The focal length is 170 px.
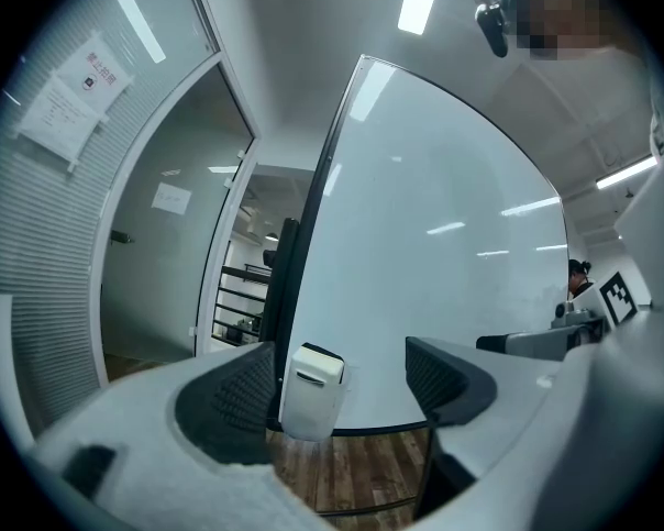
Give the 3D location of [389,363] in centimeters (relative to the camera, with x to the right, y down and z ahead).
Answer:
(8.7, 15.0, 22.4)

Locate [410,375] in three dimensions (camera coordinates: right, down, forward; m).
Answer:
(0.042, 0.060, 0.075)

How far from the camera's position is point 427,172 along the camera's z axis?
0.25m

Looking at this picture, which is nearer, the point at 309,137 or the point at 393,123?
the point at 393,123

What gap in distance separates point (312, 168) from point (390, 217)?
159.1 centimetres

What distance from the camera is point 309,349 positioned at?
0.17 meters

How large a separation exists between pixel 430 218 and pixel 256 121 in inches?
74.09

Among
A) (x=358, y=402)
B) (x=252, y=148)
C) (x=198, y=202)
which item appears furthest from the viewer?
(x=252, y=148)

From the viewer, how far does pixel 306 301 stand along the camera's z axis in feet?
0.71

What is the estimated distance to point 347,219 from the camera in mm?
229

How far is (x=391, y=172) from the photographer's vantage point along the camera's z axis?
24.4 cm

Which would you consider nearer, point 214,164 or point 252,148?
point 214,164

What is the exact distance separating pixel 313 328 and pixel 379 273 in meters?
0.12

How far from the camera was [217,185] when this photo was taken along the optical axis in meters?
1.20

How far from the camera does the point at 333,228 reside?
0.741ft

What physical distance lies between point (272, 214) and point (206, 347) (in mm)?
3250

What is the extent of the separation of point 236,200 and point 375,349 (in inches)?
67.79

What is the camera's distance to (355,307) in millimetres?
223

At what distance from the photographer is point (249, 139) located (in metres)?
1.34

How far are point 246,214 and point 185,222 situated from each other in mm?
3119

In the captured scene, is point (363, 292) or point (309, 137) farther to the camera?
point (309, 137)

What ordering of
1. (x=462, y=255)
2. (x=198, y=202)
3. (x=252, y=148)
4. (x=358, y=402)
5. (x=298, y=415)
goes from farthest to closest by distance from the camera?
(x=252, y=148) > (x=198, y=202) > (x=462, y=255) > (x=358, y=402) > (x=298, y=415)

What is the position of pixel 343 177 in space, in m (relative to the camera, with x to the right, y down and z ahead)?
(0.017, -0.133, 0.233)
